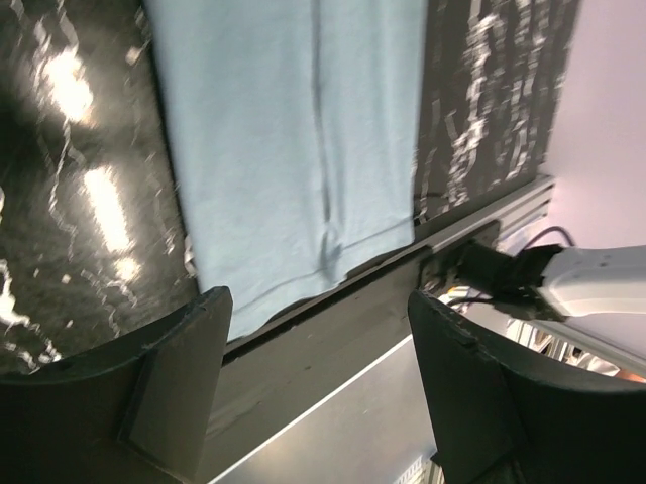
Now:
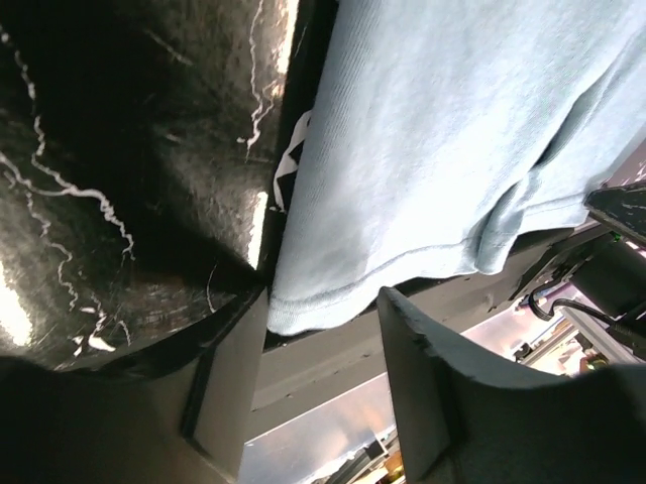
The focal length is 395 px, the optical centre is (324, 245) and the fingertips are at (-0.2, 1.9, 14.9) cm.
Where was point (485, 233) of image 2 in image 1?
[327, 265]
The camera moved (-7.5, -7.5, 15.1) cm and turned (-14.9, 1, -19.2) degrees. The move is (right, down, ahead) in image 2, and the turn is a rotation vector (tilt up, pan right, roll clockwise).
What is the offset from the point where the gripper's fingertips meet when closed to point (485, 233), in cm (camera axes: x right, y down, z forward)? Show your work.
Match in image 1: (327, 265)
Lens distortion: small
Without the rotation = (327, 265) rotated by (14.9, -1, 19.2) degrees = (331, 162)
Disparity in x = 331 - 485 = -154 px
Pixels from centre = 331 - 324 = 7 px
Depth = (focal length * move right - pixels from centre * move ahead) / disparity = (395 * (-7.5) - 7 * 15.1) / (-154) = (-2962.5 - 105.7) / (-154) = -3068.2 / (-154) = 19.9 cm
Right of the camera = (x - centre x) * depth / focal length = (485 - 324) * 19.9 / 395 = 8.1 cm
Down from the camera = (y - centre y) * depth / focal length = (233 - 245) * 19.9 / 395 = -0.6 cm
From the fingertips = (right, down, depth) - fingertips = (8.1, -0.6, 19.9) - (-0.2, 1.9, 14.9) = (8.3, -2.5, 5.0) cm
Would closing now pinch that exact spot? no
